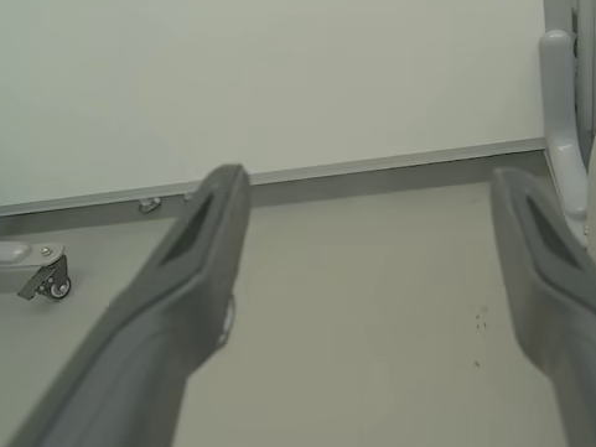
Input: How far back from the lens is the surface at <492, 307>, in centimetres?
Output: It's roughly 72.6 centimetres from the lens.
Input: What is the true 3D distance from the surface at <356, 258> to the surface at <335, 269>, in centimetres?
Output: I get 3.3 centimetres.
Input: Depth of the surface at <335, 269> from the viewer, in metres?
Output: About 0.858 metres.
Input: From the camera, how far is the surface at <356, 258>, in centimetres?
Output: The depth is 86.1 centimetres.
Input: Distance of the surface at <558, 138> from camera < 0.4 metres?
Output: Nope
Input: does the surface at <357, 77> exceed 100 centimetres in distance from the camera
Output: Nope
